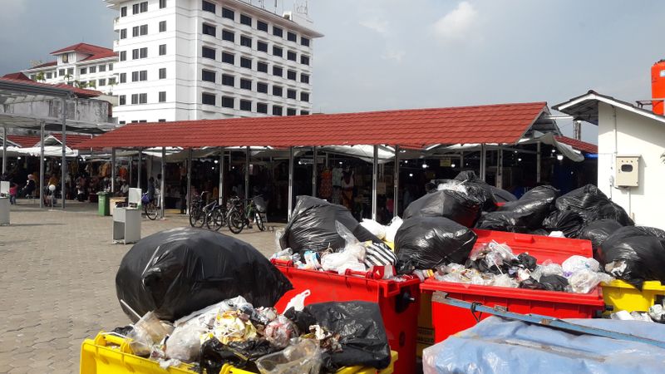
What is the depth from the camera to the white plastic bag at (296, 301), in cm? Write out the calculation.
Edge pixels: (282, 313), (310, 290)
Actual span across the line of sight ≈ 25.3 cm
Span in the image = √((310 - 282)² + (313 - 290)²) = 36 px
Focal length ≈ 560 px
Distance from the camera = focal length × actual span / span in the image = 560 × 25.3 / 36 = 393.6 cm
